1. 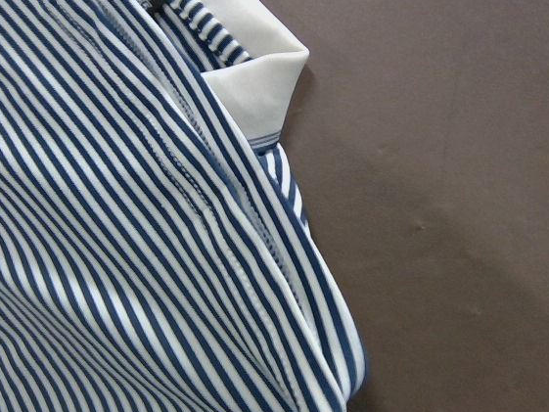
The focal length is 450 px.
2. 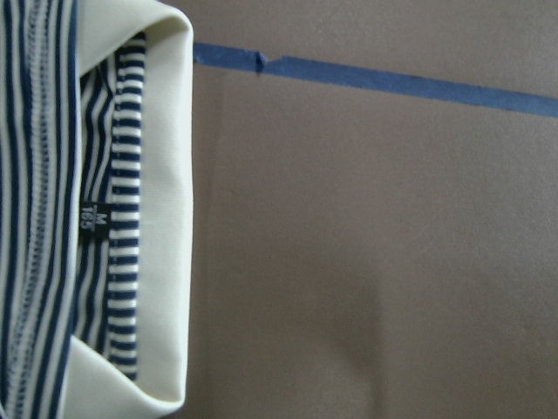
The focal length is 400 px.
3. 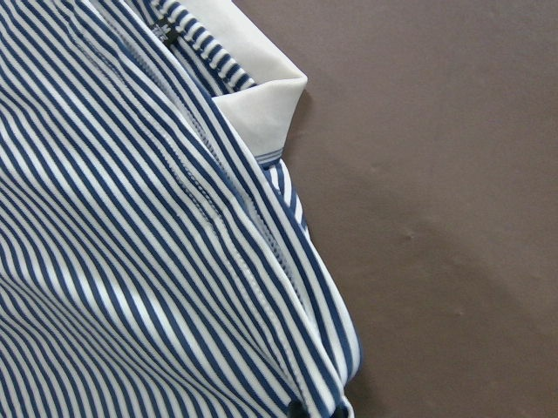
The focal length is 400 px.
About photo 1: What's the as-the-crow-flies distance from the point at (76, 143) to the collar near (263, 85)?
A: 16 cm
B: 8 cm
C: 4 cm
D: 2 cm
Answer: B
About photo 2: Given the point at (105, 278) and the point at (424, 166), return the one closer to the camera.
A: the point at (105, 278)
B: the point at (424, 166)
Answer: A
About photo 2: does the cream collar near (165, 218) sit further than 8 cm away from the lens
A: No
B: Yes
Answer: B
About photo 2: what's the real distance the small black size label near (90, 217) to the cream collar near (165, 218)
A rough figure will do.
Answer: 3 cm
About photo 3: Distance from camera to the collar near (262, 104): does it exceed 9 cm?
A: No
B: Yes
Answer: B
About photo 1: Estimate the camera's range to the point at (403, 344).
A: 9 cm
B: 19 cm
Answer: B
